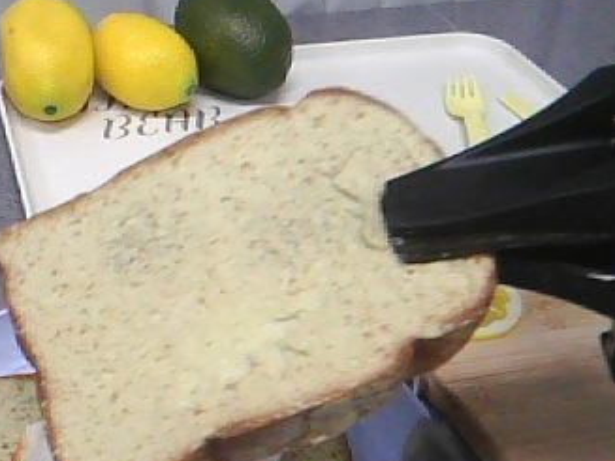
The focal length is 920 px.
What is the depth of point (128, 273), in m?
0.273
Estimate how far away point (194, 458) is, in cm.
24.0
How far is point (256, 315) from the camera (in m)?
0.258
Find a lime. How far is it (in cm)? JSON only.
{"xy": [237, 31], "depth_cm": 58.8}
